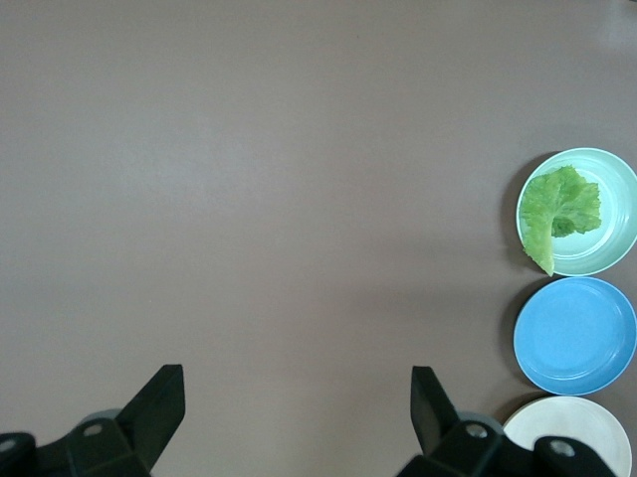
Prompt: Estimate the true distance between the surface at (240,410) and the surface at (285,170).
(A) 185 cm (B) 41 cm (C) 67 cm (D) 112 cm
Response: (B) 41 cm

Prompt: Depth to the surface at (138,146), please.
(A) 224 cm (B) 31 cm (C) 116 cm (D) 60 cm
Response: (D) 60 cm

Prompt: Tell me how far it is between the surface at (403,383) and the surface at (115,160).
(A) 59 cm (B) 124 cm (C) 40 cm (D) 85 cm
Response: (A) 59 cm

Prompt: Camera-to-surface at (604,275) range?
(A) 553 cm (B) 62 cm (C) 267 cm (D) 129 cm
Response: (B) 62 cm

